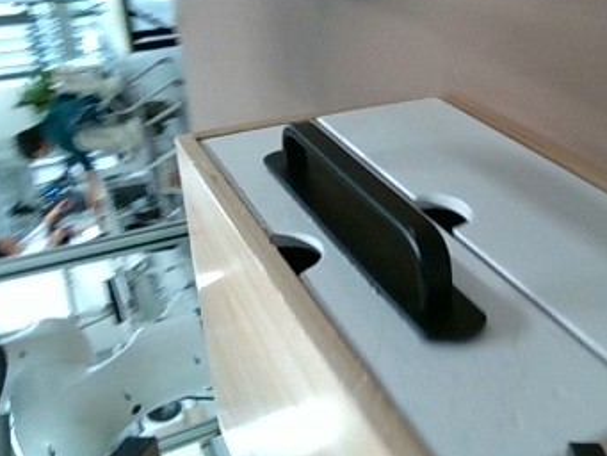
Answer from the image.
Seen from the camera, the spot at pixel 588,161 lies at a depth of 39 centimetres.
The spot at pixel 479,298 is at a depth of 28 centimetres.
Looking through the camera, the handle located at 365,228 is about 32 centimetres away.
